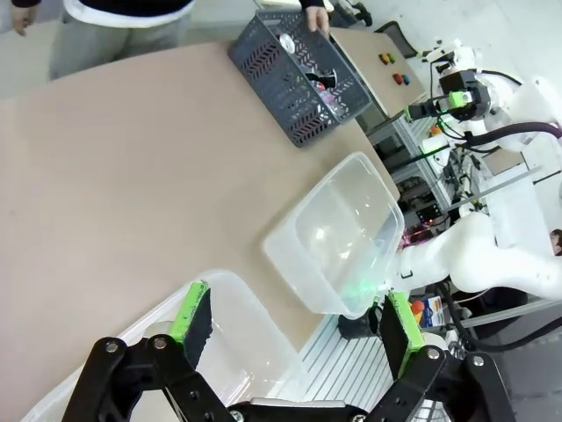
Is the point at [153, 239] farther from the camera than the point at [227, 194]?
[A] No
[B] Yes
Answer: [A] No
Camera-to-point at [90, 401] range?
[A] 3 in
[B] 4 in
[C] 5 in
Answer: [A] 3 in
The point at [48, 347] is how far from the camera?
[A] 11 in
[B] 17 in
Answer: [A] 11 in
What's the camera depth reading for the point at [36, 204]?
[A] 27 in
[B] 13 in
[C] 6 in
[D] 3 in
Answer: [B] 13 in
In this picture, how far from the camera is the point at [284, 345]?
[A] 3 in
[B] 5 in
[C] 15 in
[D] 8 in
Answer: [C] 15 in
